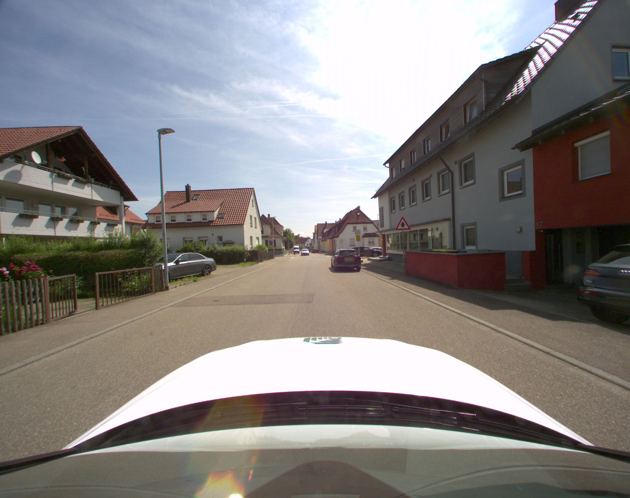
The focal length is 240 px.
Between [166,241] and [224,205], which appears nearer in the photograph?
[166,241]

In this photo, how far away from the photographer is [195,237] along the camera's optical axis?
2690 cm

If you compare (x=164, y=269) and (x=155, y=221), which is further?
(x=155, y=221)

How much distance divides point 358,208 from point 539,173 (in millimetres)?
44046

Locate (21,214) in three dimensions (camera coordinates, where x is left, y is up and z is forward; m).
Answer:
(18.99, 2.06, 15.00)

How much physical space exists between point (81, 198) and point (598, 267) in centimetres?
2514

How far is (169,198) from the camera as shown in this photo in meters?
30.2

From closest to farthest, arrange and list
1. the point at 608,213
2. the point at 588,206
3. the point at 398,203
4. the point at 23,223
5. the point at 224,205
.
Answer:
the point at 608,213 < the point at 588,206 < the point at 23,223 < the point at 398,203 < the point at 224,205

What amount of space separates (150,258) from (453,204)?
14746mm

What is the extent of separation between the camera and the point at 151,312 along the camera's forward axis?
611 centimetres

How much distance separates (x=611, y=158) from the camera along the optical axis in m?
6.20

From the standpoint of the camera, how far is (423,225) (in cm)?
1590

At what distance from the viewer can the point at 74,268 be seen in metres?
9.30

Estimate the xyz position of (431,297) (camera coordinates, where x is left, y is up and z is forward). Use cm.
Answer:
(-328, -145, 692)

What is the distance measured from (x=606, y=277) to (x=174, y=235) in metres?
31.4

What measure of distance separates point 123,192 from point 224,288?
16891 millimetres

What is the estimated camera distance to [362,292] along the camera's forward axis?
8066mm

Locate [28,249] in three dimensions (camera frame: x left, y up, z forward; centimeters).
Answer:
(1190, -6, 964)

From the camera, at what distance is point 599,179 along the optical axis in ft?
21.4

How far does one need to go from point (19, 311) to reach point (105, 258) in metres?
5.19

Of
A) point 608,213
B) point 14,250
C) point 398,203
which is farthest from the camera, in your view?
point 398,203

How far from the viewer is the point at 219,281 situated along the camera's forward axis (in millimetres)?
11662

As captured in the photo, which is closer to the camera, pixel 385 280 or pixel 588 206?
pixel 588 206
